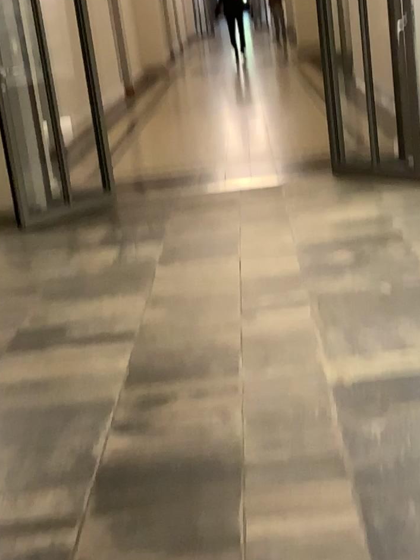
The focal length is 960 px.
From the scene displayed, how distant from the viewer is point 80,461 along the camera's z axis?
3082mm

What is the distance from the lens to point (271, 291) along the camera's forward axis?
4.45 metres

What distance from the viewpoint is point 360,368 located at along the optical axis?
3.50 m

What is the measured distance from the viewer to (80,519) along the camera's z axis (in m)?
2.74

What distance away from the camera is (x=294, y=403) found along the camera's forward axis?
3.28 meters

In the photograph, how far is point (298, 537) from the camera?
250 centimetres

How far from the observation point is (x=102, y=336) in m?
4.18

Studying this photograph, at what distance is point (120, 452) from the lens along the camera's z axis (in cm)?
310
